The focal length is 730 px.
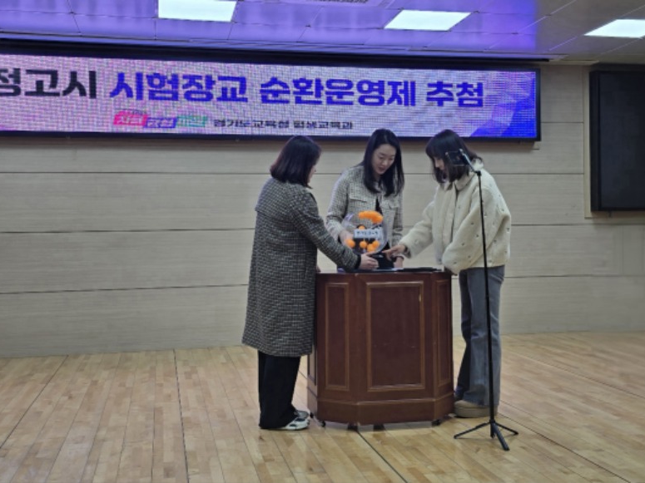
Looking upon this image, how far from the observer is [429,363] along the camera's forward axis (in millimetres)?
3551

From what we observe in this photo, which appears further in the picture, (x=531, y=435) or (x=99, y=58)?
(x=99, y=58)

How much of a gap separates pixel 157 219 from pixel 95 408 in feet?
7.41

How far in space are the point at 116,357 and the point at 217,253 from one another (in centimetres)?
117

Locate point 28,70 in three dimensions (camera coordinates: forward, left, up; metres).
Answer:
(5.60, 2.27, 1.33)

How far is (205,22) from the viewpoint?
5229 millimetres

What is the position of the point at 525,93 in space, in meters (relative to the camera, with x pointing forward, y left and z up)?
(6.54, -1.79, 1.31)

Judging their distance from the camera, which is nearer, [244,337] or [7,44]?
[244,337]

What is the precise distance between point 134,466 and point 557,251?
15.8 feet

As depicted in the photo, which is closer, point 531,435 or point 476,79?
point 531,435

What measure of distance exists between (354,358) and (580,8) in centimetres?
316

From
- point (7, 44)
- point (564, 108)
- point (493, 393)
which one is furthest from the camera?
point (564, 108)

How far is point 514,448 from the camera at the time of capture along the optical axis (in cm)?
324

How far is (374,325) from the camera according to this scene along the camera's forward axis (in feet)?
11.4

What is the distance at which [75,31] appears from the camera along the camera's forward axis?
5379 millimetres

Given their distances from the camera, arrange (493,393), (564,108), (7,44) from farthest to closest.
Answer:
(564,108) → (7,44) → (493,393)

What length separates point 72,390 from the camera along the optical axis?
4.50 m

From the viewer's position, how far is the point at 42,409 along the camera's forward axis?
4005mm

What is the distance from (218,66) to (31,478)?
389 cm

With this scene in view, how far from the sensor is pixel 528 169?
21.9 feet

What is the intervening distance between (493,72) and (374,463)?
4.38m

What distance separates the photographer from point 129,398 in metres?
4.26

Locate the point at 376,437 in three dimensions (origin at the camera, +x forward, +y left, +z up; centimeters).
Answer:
(340, -25, -91)
